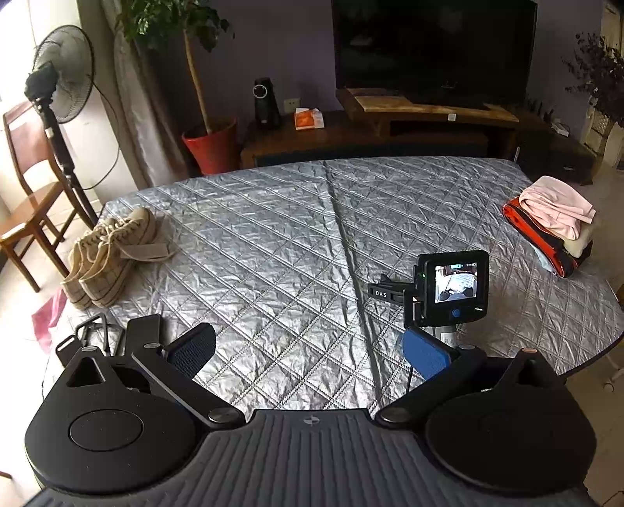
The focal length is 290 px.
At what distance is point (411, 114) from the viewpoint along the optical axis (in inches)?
42.68

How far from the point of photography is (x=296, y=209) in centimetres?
65.0

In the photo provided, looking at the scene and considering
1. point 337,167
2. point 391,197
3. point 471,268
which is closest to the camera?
point 471,268

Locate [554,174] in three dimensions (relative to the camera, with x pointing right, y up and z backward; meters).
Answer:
(1.530, 0.550, -1.294)

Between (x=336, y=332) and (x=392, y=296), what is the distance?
0.342ft

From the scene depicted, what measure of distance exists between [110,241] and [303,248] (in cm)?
40.5

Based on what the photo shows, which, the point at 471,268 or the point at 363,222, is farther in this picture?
the point at 363,222

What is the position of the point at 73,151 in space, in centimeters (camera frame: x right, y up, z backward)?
(-113.4, 52.7, -96.8)

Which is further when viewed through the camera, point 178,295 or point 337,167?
point 337,167

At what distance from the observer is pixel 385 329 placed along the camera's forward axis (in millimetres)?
437

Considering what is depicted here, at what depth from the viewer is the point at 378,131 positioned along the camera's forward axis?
1156 mm

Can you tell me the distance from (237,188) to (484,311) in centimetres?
63.2

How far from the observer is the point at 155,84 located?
101.9 centimetres

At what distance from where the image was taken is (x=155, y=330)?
0.450 m

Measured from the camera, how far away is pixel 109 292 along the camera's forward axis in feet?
1.615

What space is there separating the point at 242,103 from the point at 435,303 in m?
1.493

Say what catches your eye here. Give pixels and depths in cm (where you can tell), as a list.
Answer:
- worktop [273,241]: 58.4 cm
- wooden chair [29,187]
- red pot [212,146]: 112.2 cm
- flat black case [141,337]
- mount [409,305]: 33.7 cm
- standing fan [64,74]

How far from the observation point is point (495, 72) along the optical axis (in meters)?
1.029
